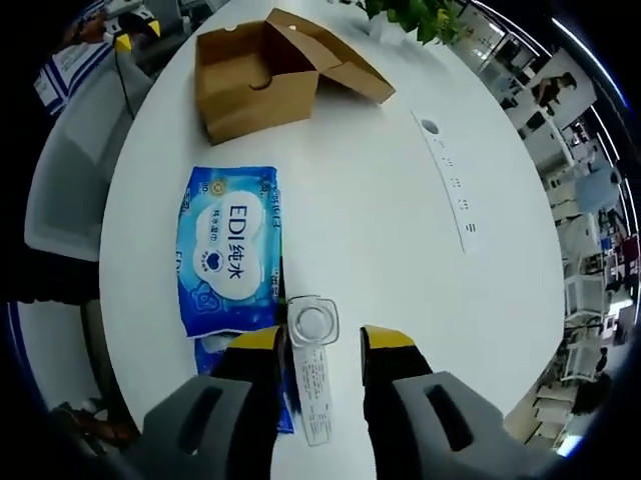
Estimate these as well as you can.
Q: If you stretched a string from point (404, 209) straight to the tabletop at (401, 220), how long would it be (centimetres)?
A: 1.8 centimeters
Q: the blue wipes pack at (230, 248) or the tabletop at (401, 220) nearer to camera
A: The blue wipes pack
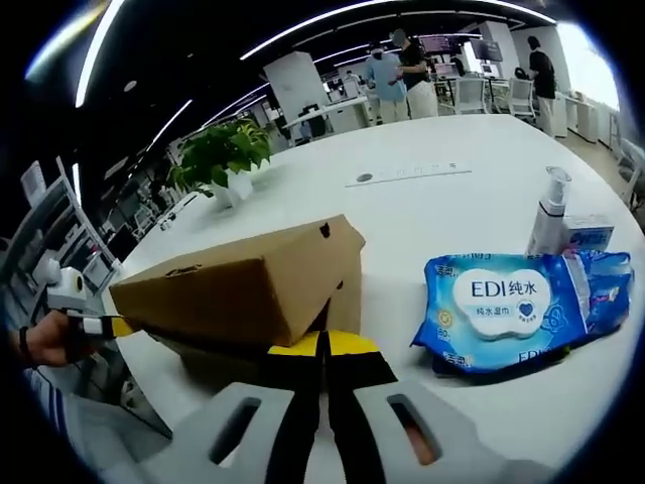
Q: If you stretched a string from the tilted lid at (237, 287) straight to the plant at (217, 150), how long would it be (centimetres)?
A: 61.5 centimeters
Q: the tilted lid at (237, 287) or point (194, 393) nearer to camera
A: The tilted lid at (237, 287)
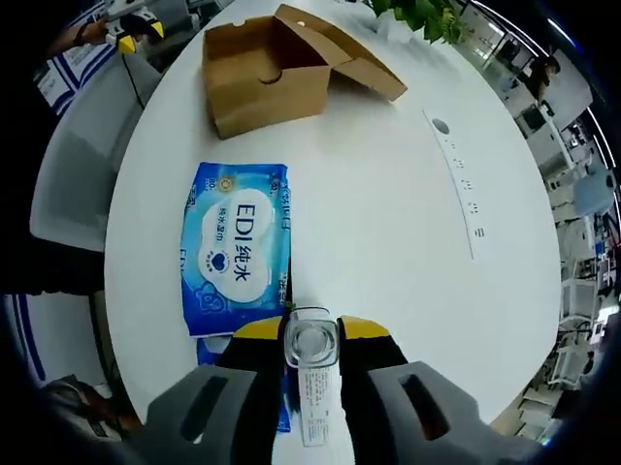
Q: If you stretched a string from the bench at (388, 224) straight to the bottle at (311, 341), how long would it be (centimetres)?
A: 18.5 centimeters
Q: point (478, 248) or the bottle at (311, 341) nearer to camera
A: The bottle at (311, 341)
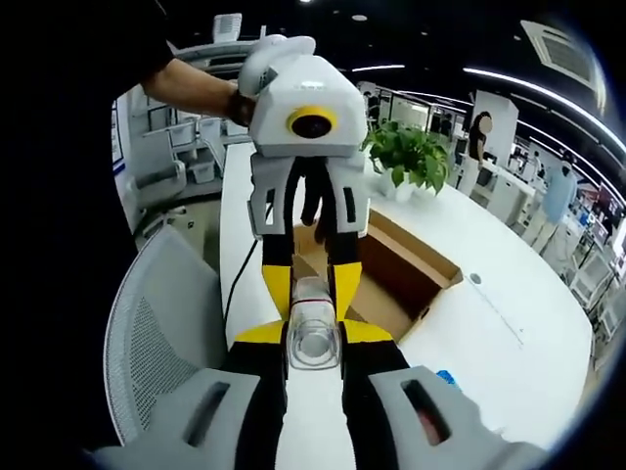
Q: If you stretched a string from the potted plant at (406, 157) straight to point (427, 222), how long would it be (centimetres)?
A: 23.7 centimeters
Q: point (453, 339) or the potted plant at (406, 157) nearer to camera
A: Point (453, 339)
